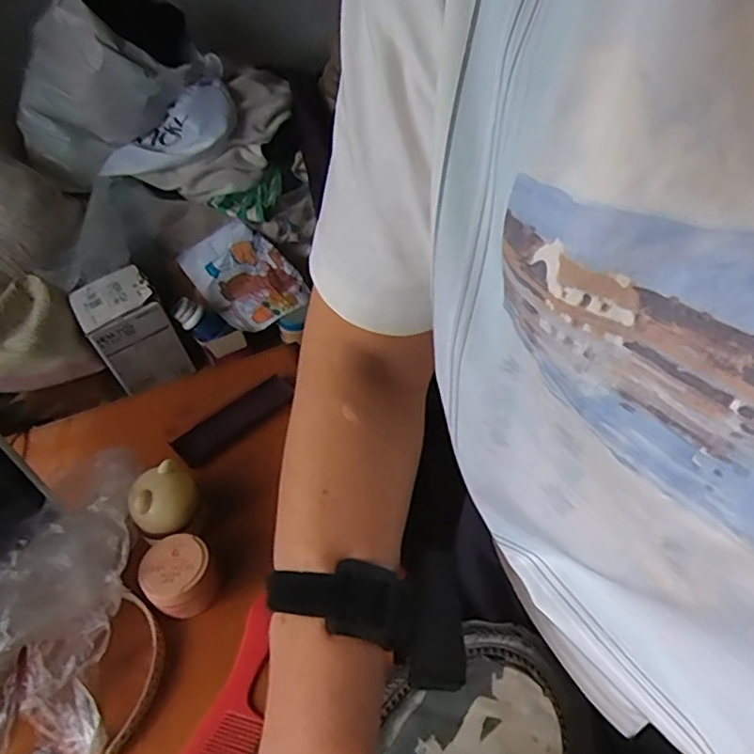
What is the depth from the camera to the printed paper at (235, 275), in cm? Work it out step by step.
Opposite edges: (212, 233), (276, 323)
Real size across the view ≈ 19.7 cm
Apparent size = √((276 - 212)² + (323 - 233)²) = 110 px
Focal length ≈ 600 px
Distance = focal length × real size / apparent size = 600 × 19.7 / 110 = 107.5 cm
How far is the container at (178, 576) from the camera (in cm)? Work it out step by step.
Opposite edges: (179, 533), (179, 619)
Real size across the view ≈ 8.0 cm
Apparent size = 619 - 533 = 86 px
Distance = focal length × real size / apparent size = 600 × 8.0 / 86 = 55.8 cm
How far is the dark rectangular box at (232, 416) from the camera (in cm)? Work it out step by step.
Opposite edges: (179, 457), (294, 379)
Real size across the view ≈ 16.5 cm
Apparent size = √((294 - 179)² + (457 - 379)²) = 139 px
Distance = focal length × real size / apparent size = 600 × 16.5 / 139 = 71.2 cm
